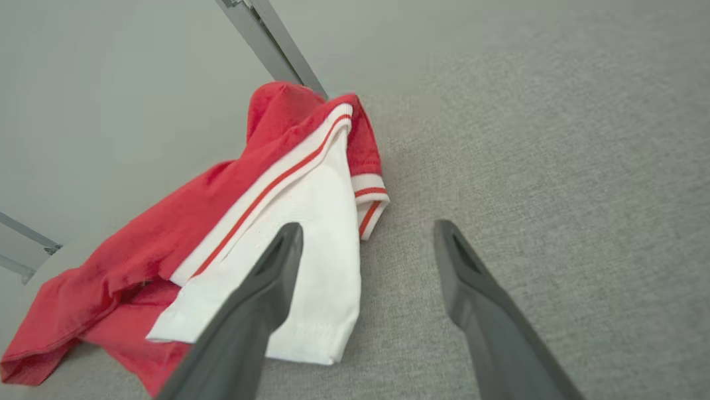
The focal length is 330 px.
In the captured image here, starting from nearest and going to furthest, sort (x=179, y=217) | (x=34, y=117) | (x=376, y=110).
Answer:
(x=179, y=217)
(x=376, y=110)
(x=34, y=117)

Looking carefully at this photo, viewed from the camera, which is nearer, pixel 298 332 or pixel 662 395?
pixel 662 395

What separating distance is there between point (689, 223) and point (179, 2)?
70.5cm

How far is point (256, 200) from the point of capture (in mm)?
208

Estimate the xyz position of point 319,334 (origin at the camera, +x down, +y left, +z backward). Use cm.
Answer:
(6.3, 1.6, -15.2)

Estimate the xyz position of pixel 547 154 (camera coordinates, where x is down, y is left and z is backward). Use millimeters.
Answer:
(-26, -109, -183)

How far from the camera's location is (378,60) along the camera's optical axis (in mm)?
627

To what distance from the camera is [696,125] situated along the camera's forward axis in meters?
0.15

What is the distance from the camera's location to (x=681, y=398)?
103 millimetres

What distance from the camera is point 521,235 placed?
16.2 cm

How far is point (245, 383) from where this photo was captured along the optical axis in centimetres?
6.6

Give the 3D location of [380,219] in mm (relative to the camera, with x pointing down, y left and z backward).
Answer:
(12, -16, -211)

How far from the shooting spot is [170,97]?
679mm

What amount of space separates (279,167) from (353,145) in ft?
0.17

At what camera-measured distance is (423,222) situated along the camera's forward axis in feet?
0.63

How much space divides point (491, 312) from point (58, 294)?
12.95 inches

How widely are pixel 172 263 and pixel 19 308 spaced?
44.4 centimetres

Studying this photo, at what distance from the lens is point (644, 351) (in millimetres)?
115

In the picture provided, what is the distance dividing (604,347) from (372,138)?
0.15 meters

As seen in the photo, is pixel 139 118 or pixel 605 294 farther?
pixel 139 118

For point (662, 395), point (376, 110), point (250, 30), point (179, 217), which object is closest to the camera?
point (662, 395)

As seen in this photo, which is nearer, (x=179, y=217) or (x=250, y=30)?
(x=179, y=217)

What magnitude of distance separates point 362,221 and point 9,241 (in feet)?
4.22
